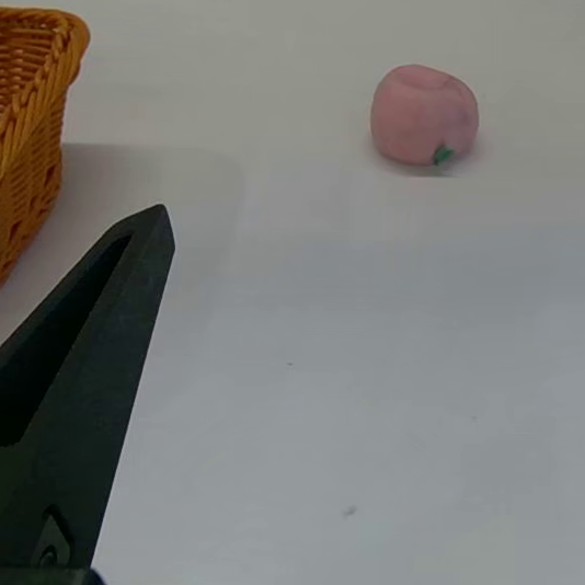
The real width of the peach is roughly 0.06 m.
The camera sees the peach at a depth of 0.39 m.
